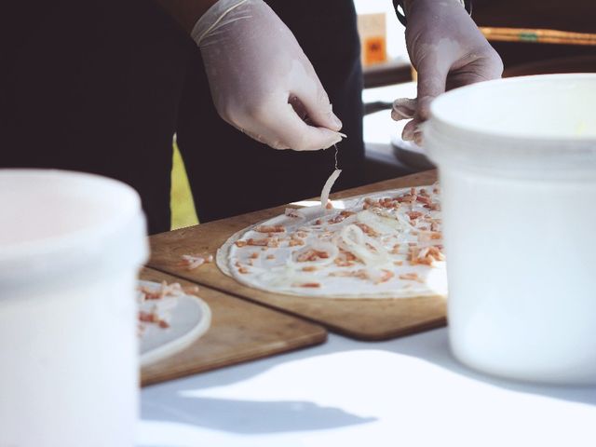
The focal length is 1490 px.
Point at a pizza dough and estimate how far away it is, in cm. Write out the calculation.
Position in the image: (345, 249)
Edges: (217, 260), (440, 239)
Apparent size = √((440 - 217)² + (260 - 239)²) = 224 px
True size ≈ 26.7 cm
Distance = focal length × true size / apparent size = 1490 × 26.7 / 224 = 177.6 cm
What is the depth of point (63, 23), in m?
2.007
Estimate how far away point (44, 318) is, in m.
1.130
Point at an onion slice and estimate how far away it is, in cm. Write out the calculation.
Position in the image: (329, 188)
Edges: (320, 207), (336, 169)
Apparent size = √((336 - 320)² + (207 - 169)²) = 41 px
True size ≈ 5.4 cm
Distance = focal length × true size / apparent size = 1490 × 5.4 / 41 = 196.2 cm
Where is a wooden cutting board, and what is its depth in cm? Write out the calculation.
Position in the image: (305, 307)
Edges: (152, 240), (445, 310)
Apparent size = √((445 - 152)² + (310 - 240)²) = 301 px
True size ≈ 32.0 cm
Distance = focal length × true size / apparent size = 1490 × 32.0 / 301 = 158.4 cm
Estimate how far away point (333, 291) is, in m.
1.626
